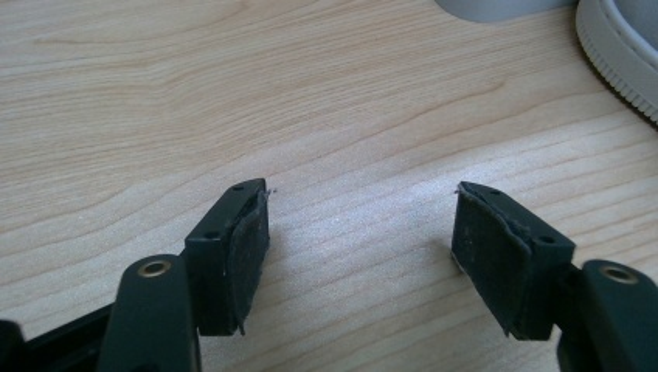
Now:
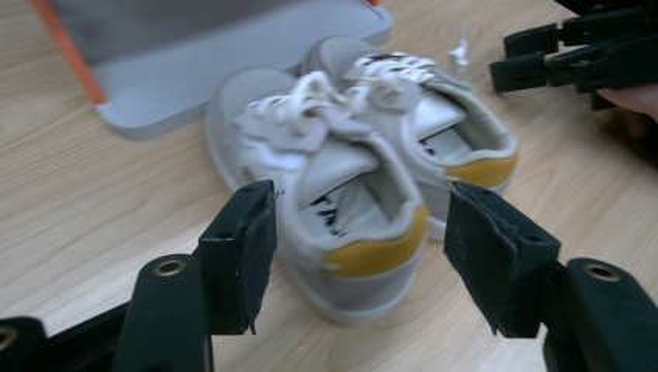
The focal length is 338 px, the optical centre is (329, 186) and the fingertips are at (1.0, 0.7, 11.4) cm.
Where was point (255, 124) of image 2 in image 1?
out of view
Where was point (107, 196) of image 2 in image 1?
[453, 71]
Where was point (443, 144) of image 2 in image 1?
out of view
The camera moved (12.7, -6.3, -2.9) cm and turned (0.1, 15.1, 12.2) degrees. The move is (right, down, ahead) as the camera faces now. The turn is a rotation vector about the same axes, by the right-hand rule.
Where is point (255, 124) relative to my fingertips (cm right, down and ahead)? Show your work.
In image 1: out of view, so can't triangulate
Depth ≈ 15.6 cm
Right of the camera = (x − centre x) × depth ÷ focal length = (255 − 329) × 15.6 ÷ 338 = -3.4 cm
Down from the camera = (y − centre y) × depth ÷ focal length = (124 − 186) × 15.6 ÷ 338 = -2.9 cm
Offset = (right, down, depth) − fingertips = (-3.4, -2.9, 15.6) − (1.0, 0.7, 11.4) = (-4.4, -3.6, 4.2) cm
Between the fingers? no
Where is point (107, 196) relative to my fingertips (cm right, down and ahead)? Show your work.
In image 1: (453, 71)
Lens distortion: small
Corrected for the turn = (453, 71) rotated by (-0.1, -15.1, -12.2) degrees = (334, 64)
Shift in x = 334 − 107 = 227 px
Pixels from centre = 334 − 329 = 5 px
Depth = (focal length × move right − pixels from centre × move ahead) ÷ shift = (338 × 12.7 − 5 × (-2.9)) ÷ 227 = (4292.6 − (-14.5)) ÷ 227 = 4307.1 ÷ 227 = 19.0 cm
Right of the camera = (x − centre x) × depth ÷ focal length = (107 − 329) × 19.0 ÷ 338 = -12.5 cm
Down from the camera = (y − centre y) × depth ÷ focal length = (196 − 186) × 19.0 ÷ 338 = 0.6 cm
Offset = (right, down, depth) − fingertips = (-12.5, 0.6, 19.0) − (1.0, 0.7, 11.4) = (-13.5, -0.1, 7.6) cm
Between the fingers? no
